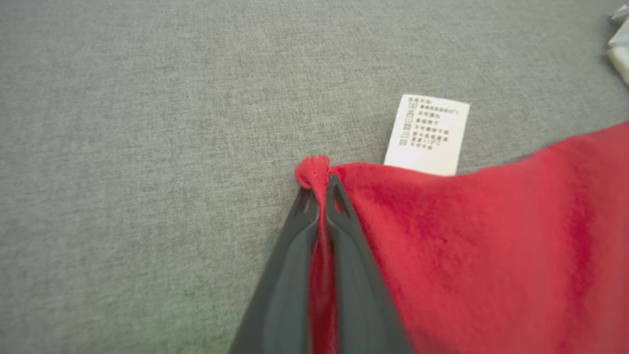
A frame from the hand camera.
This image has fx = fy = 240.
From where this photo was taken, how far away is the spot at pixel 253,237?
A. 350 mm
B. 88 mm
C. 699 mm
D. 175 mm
B
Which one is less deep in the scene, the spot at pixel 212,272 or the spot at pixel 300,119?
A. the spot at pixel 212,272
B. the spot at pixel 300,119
A
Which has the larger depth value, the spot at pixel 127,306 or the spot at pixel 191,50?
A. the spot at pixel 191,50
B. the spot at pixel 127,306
A
